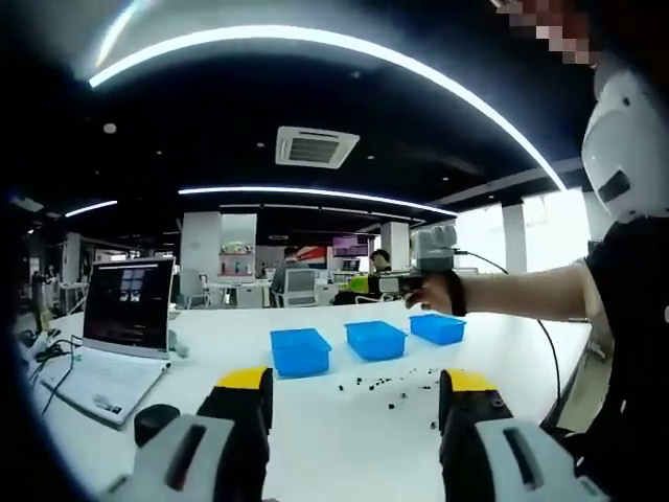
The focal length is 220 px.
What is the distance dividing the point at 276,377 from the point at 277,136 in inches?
105.80

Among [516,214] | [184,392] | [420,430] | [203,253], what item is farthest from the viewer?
[203,253]

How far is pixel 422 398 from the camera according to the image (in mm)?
301

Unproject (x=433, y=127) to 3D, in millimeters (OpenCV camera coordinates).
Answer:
(974, -1693, 2066)

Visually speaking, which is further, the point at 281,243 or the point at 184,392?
the point at 281,243

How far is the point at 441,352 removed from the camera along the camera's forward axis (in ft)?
1.623

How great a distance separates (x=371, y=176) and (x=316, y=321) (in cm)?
323.2

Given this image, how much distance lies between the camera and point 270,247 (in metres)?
4.713

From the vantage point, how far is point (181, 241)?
3890 mm

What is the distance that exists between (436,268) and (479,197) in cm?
472.2

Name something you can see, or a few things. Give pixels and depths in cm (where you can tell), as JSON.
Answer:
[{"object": "open laptop", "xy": [125, 314]}, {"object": "white table", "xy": [314, 440], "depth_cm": 21.0}, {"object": "black mouse", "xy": [155, 421]}]

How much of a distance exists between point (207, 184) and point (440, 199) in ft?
15.713

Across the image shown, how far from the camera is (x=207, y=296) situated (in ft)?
7.662

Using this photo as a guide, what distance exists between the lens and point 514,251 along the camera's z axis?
3.763 meters

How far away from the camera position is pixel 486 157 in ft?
8.298

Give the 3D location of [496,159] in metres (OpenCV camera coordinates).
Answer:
(2.246, -1.718, 2.541)

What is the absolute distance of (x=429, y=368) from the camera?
415 mm

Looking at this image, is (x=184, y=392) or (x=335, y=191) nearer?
(x=184, y=392)
